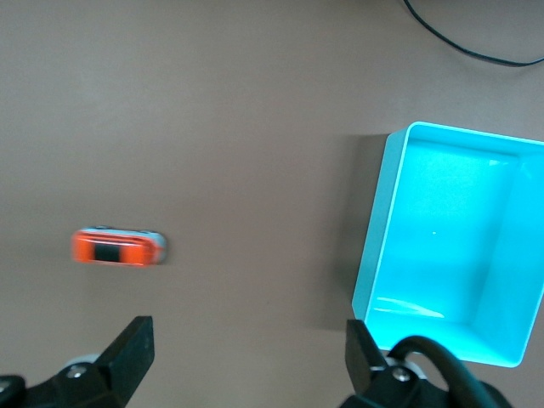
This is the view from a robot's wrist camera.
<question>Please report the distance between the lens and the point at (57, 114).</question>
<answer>~0.508 m</answer>
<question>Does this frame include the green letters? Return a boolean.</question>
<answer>false</answer>
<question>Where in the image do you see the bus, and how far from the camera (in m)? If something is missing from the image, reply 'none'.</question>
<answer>(117, 247), 0.501 m</answer>
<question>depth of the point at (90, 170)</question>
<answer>~0.524 m</answer>
